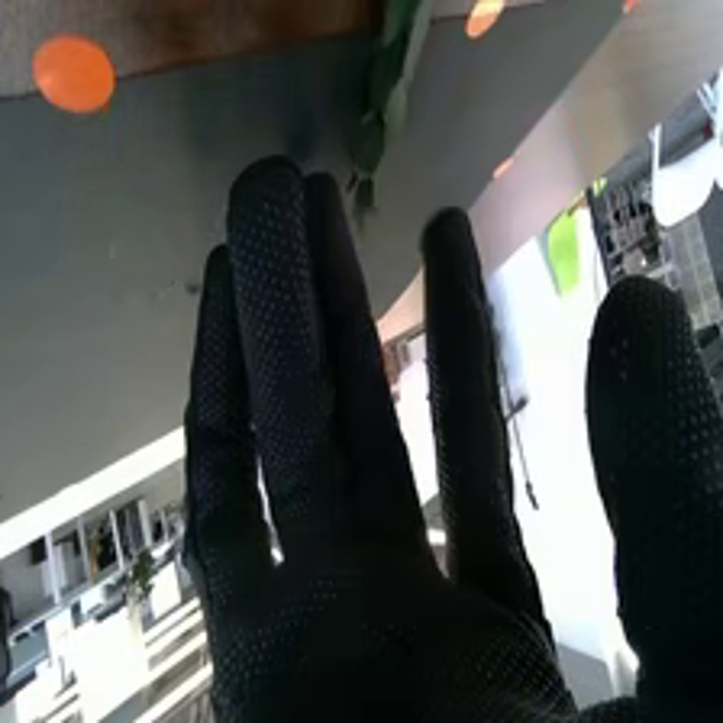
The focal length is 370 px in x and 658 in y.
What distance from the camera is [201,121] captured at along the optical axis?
9.4 cm

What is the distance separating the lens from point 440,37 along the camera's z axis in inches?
4.35

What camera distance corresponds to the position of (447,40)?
11.2 centimetres

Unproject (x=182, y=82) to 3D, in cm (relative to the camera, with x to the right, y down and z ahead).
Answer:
(-4.2, -3.6, 8.4)

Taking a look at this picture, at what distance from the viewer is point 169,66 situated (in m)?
0.079

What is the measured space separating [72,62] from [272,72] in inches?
1.61

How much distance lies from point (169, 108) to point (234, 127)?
0.017m

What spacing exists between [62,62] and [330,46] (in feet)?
0.186

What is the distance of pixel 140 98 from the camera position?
8.2 centimetres

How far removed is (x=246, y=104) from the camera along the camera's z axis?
0.096 metres

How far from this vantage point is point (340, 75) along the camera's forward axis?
0.337 ft

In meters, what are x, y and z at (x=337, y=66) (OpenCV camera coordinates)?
(-0.008, -0.045, 0.100)

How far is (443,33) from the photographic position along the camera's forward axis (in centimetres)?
11.0
